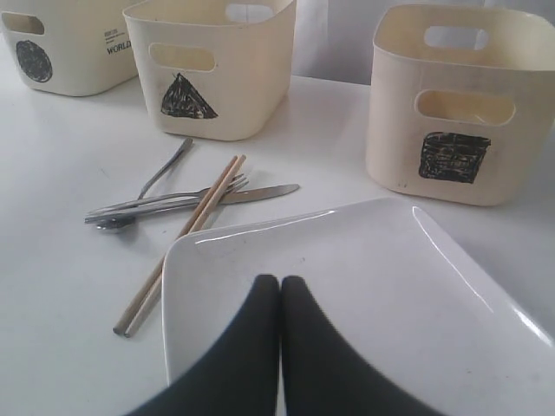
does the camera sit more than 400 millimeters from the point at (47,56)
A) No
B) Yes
B

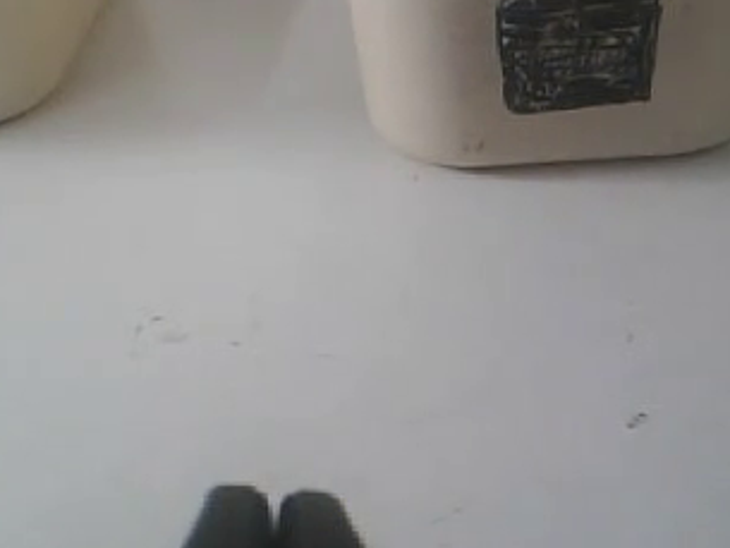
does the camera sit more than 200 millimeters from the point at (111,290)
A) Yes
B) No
A

